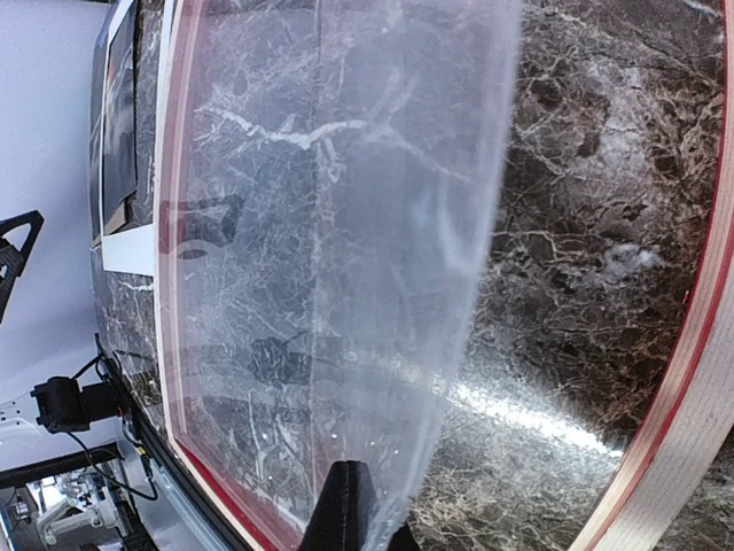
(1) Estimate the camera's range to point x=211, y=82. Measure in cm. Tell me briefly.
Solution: The range from the camera to point x=211, y=82 is 22.8 centimeters.
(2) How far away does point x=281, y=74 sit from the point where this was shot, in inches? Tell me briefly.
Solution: From where the picture was taken, point x=281, y=74 is about 7.0 inches away.
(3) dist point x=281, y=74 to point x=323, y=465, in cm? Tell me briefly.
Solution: The distance of point x=281, y=74 from point x=323, y=465 is about 20.3 centimeters.
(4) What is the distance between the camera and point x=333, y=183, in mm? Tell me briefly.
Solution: Point x=333, y=183 is at a depth of 163 millimeters.
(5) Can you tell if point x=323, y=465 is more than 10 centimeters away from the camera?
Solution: yes
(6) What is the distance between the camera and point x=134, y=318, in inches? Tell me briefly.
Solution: From the lens, point x=134, y=318 is about 16.6 inches away.
